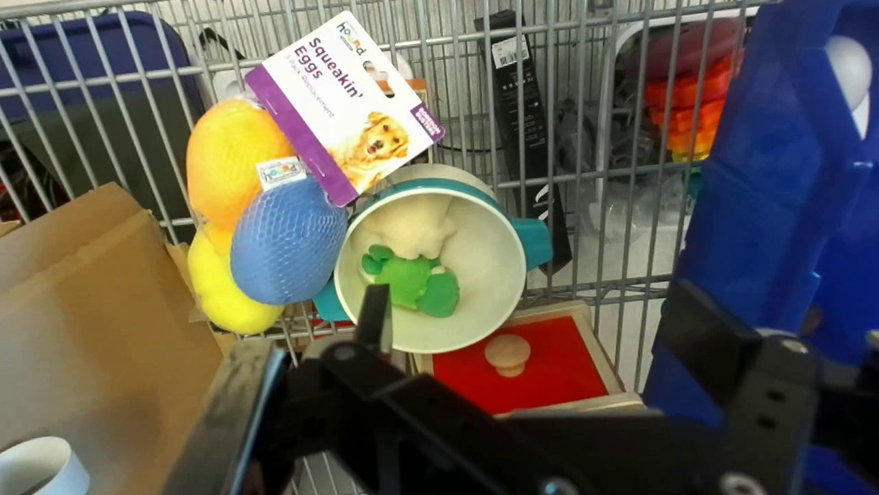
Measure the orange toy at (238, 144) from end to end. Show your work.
Physical size ≈ 7.3 cm
Endpoints: (191, 204), (266, 111)
Size in the image = √((266 - 191)² + (204 - 111)²) = 119 px
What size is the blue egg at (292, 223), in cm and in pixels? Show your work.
Physical size ≈ 7.8 cm
Endpoints: (264, 303), (310, 176)
Size in the image = √((310 - 264)² + (303 - 176)²) = 135 px
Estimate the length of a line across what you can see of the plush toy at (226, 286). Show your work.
Physical size ≈ 7.4 cm
Endpoints: (193, 240), (259, 332)
Size in the image = √((259 - 193)² + (332 - 240)²) = 113 px
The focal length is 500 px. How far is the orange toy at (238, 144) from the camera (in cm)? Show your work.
Distance = focal length · physical size / size in the image = 500 · 7.3 / 119 = 30.7 cm
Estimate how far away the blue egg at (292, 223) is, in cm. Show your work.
Distance = focal length · physical size / size in the image = 500 · 7.8 / 135 = 28.9 cm
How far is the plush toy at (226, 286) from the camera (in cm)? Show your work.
Distance = focal length · physical size / size in the image = 500 · 7.4 / 113 = 32.7 cm
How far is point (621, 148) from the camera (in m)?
0.81
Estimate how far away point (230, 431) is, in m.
0.09
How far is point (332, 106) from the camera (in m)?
0.29
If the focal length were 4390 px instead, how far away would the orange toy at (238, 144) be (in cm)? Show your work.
Distance = focal length · physical size / size in the image = 4390 · 7.3 / 119 = 269.3 cm
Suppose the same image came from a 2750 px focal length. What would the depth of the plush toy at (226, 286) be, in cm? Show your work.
Distance = focal length · physical size / size in the image = 2750 · 7.4 / 113 = 180.1 cm
